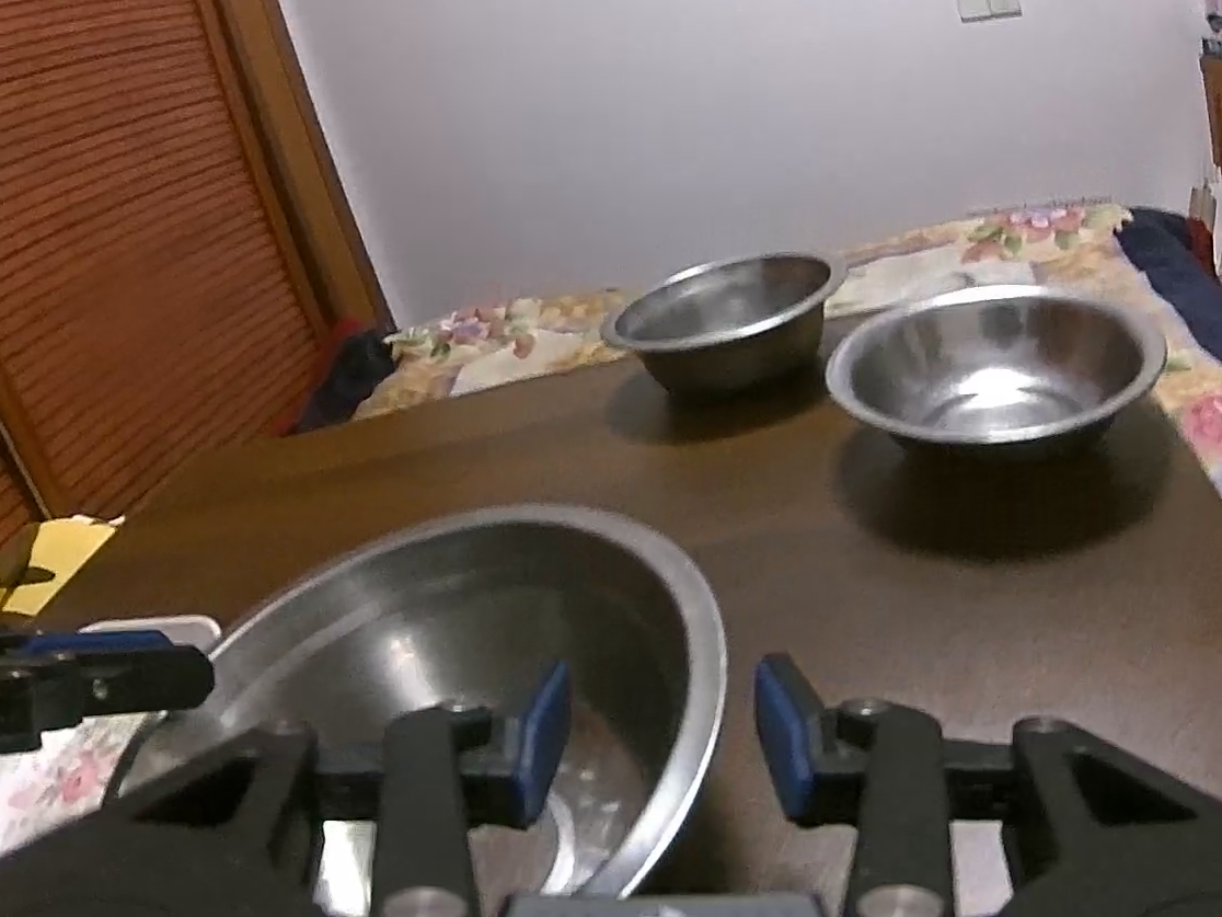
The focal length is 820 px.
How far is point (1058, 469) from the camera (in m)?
0.28
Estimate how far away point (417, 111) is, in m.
2.16
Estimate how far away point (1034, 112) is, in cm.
182.9
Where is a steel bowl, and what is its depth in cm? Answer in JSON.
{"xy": [750, 339], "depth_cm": 36.2}
